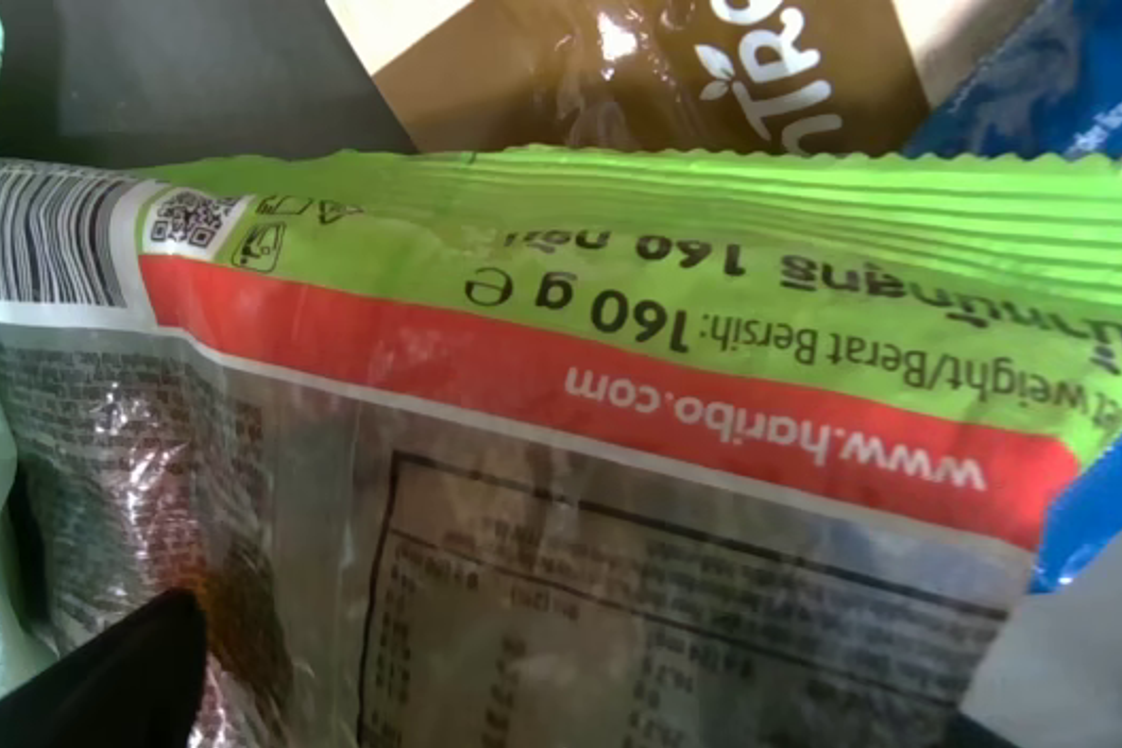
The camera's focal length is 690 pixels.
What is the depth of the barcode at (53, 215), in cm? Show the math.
Physical size ≈ 1.8 cm
Opposite edges: (49, 303), (56, 168)
Size in the image = sqrt((56 - 49)^2 + (303 - 168)^2) = 135 px
Distance = focal length * physical size / size in the image = 690 * 1.8 / 135 = 9.2 cm
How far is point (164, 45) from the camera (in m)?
0.100
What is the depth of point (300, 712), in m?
0.080
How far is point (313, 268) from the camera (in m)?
0.071
